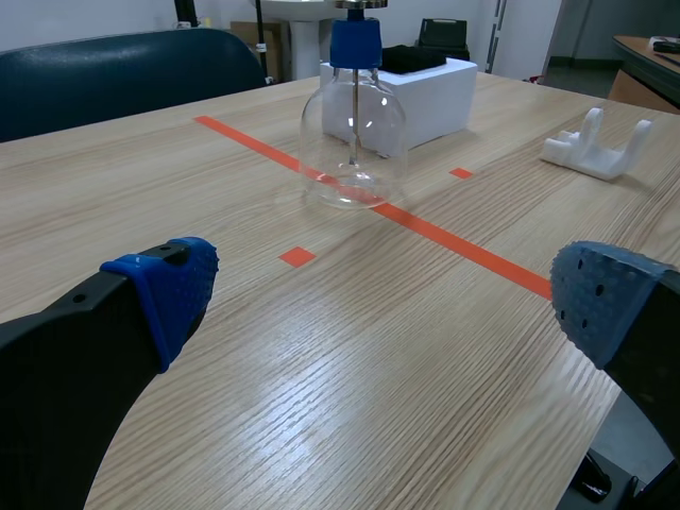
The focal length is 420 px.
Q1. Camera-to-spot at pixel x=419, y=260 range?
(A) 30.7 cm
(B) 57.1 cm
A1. (A)

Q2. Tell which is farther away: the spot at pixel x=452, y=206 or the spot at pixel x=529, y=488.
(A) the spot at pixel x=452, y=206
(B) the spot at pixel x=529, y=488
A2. (A)

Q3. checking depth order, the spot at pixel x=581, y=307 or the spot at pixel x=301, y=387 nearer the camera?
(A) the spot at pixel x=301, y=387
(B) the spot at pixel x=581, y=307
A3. (B)

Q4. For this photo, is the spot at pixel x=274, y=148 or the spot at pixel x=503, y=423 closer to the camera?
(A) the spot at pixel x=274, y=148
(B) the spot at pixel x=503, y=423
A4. (B)

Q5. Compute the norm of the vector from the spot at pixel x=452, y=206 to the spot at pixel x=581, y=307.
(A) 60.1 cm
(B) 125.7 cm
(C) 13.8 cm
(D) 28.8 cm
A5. (D)

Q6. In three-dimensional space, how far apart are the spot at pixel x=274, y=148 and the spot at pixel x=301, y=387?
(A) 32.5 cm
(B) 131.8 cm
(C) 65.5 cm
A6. (A)

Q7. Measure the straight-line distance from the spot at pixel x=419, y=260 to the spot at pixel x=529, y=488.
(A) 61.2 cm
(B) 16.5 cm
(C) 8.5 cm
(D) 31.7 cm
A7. (B)

